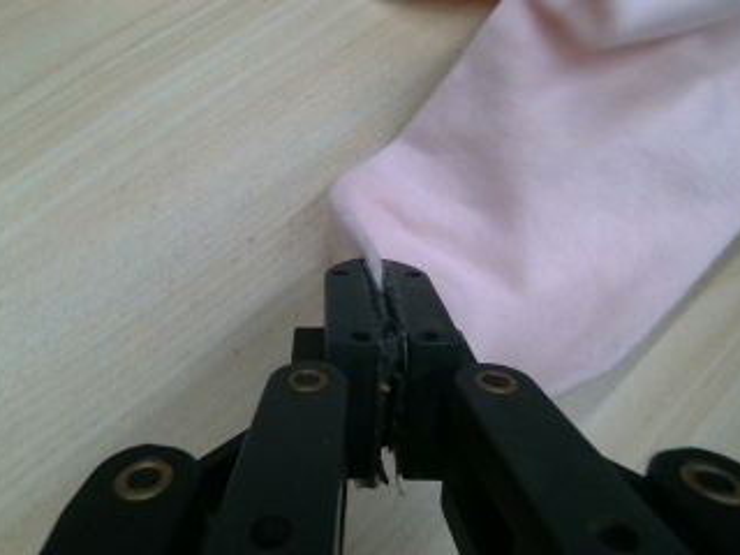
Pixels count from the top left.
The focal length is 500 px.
Operator: Can you estimate how far the surface at <174, 336> is from the surface at <727, 405>, in cm? Number only.
Robot: 14.2
Operator: Can you estimate how far the surface at <465, 123> is from the surface at <639, 292>, in cm? Number only.
Robot: 6.0
Operator: Can you estimate how far the surface at <694, 176> is from the surface at <385, 58>, in cm? Number only.
Robot: 9.1
